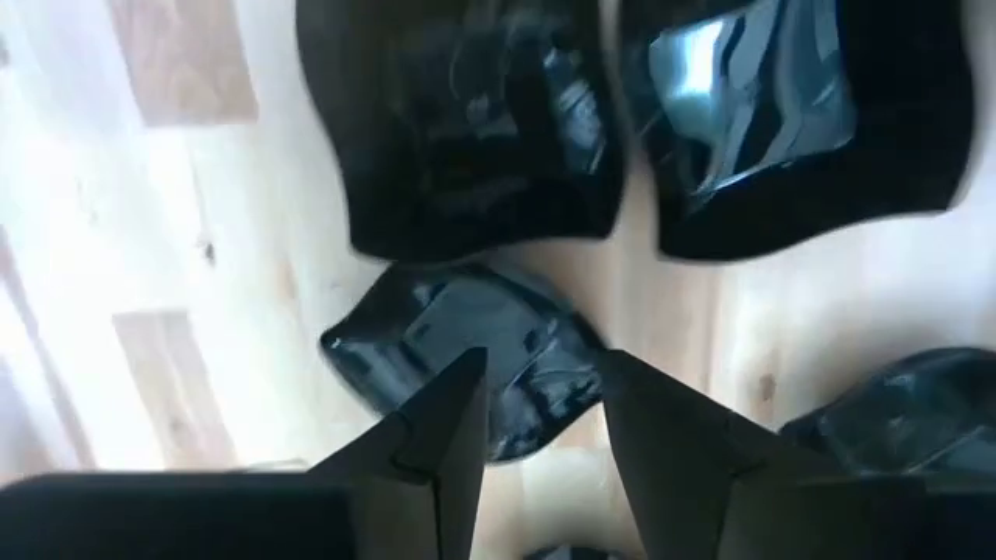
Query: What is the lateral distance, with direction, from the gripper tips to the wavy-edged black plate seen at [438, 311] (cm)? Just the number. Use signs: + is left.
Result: 3.0
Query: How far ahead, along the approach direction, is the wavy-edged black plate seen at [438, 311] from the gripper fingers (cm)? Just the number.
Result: 6.9
